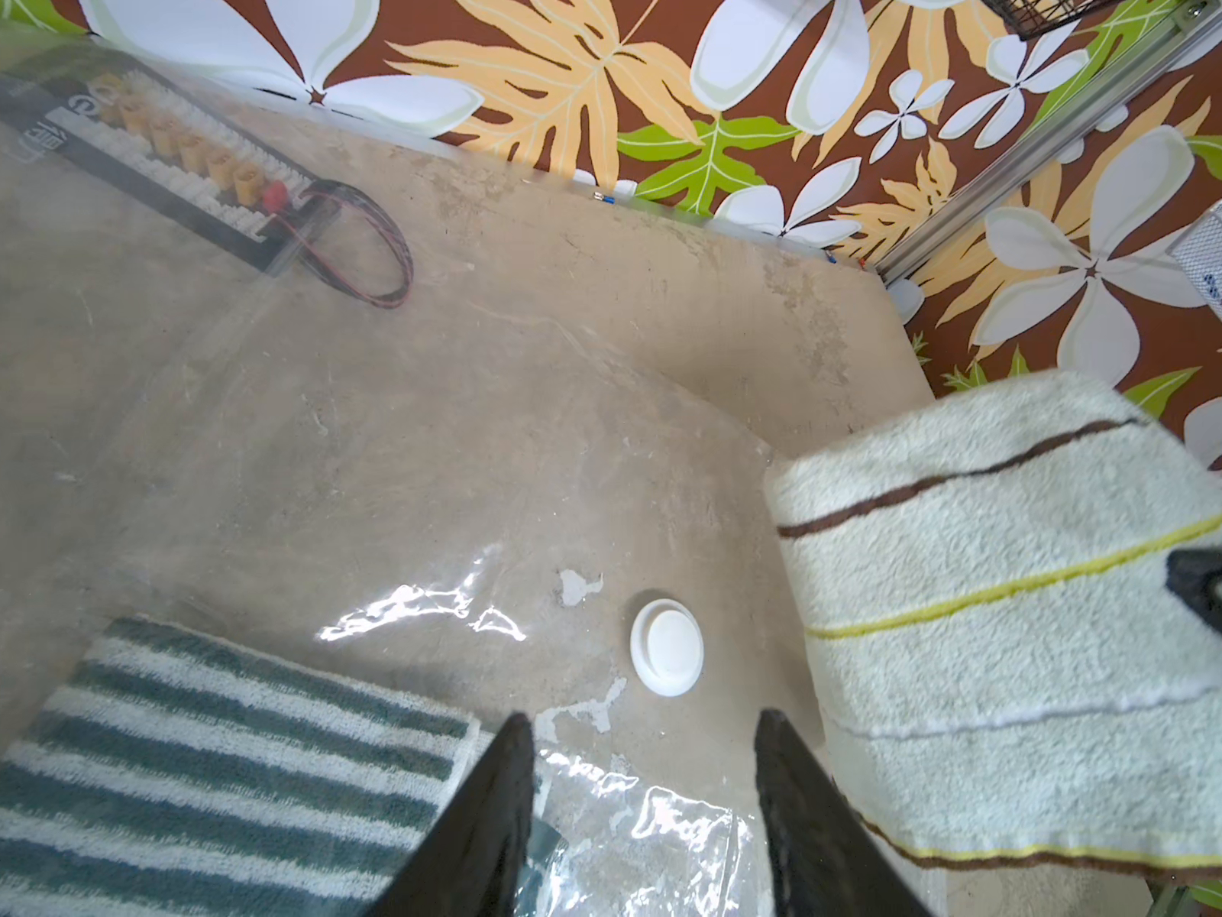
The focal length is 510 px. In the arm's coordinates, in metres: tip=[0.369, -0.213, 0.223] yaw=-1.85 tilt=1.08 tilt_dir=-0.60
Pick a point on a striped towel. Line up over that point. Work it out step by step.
Striped towel: pixel (211, 778)
Where the gripper would land: (449, 757)
Offset right in the picture ≈ -0.083 m
Offset up in the picture ≈ -0.006 m
Picture right, in the arm's axes = (cos(yaw), sin(yaw)) = (cos(-1.85), sin(-1.85)) = (-0.276, -0.961)
Picture up, in the arm's axes = (-sin(yaw), cos(yaw)) = (0.961, -0.276)
Move = offset right * picture right + offset up * picture up = -0.083 * (-0.276, -0.961) + (-0.006) * (0.961, -0.276) = (0.017, 0.081) m
Goal = tip + move = (0.369, -0.213) + (0.017, 0.081) = (0.386, -0.132) m
Distance to move = sqrt(0.017^2 + 0.081^2) = 0.083 m
Already lined up (within 0.02 m)? 0.083 >= 0.02, so no
